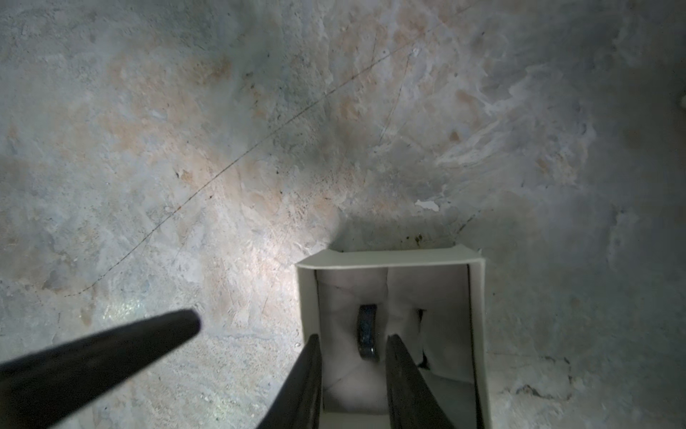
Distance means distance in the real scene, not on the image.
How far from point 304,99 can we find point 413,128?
5.9cm

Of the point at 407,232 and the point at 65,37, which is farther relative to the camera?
the point at 65,37

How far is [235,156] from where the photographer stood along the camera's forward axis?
139 mm

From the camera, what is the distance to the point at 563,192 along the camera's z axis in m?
0.108

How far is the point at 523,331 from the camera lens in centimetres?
11.3

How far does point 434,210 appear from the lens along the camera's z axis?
0.391 feet

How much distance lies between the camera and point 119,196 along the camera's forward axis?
156 millimetres

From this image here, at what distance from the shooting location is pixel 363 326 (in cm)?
11.0

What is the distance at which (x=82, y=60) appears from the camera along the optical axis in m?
0.159

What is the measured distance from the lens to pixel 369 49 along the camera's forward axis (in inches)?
4.84

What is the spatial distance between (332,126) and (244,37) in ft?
0.234

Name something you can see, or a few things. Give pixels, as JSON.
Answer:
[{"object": "open white box", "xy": [389, 258]}, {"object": "black ring", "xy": [367, 331]}]

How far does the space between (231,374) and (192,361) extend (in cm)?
2.8

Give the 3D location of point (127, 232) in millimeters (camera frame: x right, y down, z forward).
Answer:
(-143, 12, 156)

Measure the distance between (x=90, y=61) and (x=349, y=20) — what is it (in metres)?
0.173

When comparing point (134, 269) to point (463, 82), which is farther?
point (134, 269)

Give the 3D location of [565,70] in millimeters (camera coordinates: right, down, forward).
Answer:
(96, -59, 107)
